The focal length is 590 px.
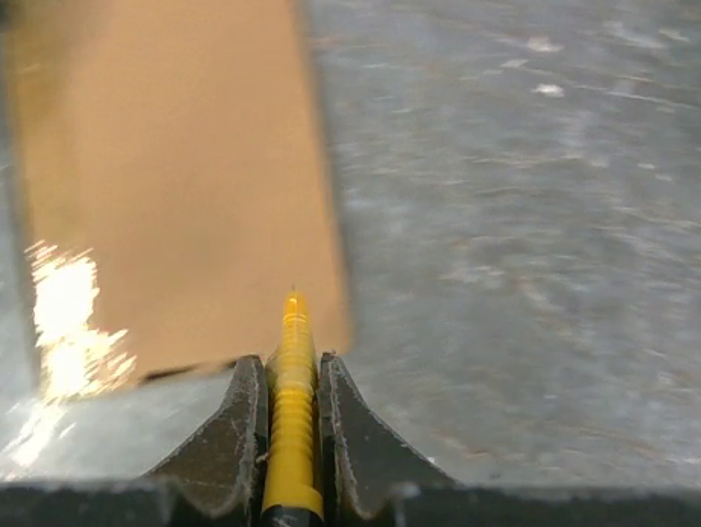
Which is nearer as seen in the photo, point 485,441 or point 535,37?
point 485,441

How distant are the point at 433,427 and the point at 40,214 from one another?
21.7cm

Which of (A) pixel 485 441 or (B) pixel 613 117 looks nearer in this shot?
(A) pixel 485 441

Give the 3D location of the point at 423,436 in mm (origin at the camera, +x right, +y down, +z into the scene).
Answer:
(35, 85, 289)

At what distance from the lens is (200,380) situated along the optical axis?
27.8cm

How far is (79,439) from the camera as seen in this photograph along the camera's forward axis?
266mm

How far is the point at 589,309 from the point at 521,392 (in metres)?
0.056

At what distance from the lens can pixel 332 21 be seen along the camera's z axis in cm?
31.1

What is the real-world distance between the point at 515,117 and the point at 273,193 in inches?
5.27

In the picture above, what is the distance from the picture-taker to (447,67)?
0.316m

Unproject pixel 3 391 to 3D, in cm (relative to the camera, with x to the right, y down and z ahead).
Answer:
(-16.5, 6.0, 26.5)

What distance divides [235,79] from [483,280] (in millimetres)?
157

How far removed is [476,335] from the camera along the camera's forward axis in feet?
0.981

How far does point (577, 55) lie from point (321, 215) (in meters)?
0.165

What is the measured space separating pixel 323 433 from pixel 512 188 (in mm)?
238

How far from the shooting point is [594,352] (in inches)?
12.06

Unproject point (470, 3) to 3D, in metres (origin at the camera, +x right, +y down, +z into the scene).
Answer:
(0.062, -0.135, 0.323)

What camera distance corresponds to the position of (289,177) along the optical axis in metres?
0.280

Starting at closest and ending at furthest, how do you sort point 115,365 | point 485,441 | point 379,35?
point 115,365, point 485,441, point 379,35

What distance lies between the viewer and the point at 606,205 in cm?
31.8

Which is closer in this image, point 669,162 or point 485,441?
point 485,441

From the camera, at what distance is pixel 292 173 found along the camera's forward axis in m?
0.281

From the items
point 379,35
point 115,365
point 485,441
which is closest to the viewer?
point 115,365
